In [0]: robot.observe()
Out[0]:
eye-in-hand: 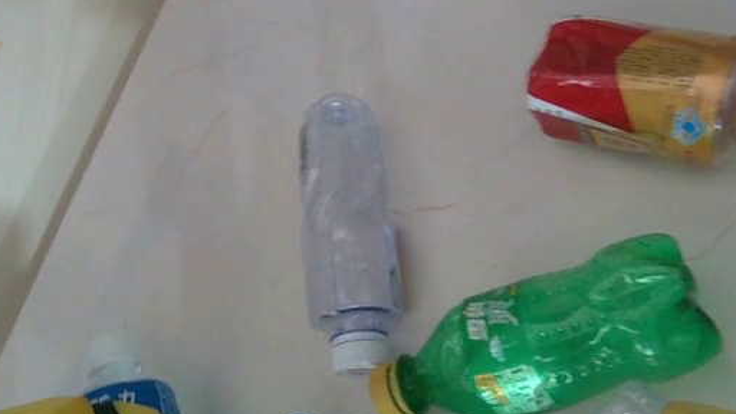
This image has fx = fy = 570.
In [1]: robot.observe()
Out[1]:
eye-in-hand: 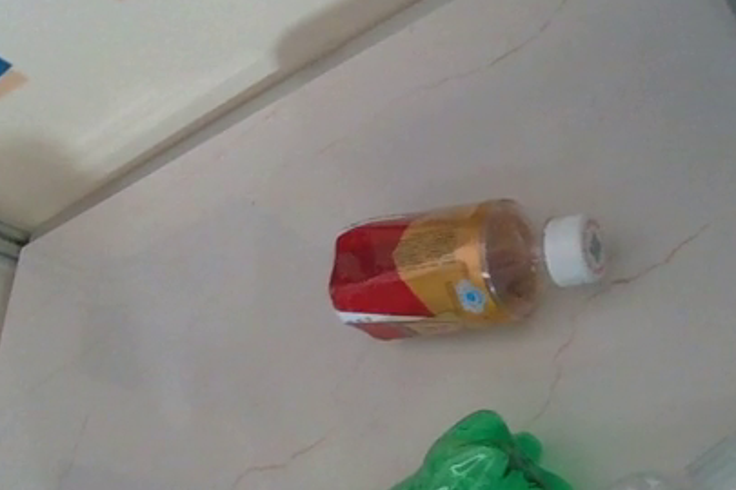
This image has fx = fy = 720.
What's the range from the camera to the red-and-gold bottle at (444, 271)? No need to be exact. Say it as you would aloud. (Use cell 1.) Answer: Thirty-two centimetres
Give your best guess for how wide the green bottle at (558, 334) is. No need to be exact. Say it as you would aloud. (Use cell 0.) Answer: Six centimetres
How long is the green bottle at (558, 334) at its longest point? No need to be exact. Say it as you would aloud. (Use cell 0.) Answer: Sixteen centimetres
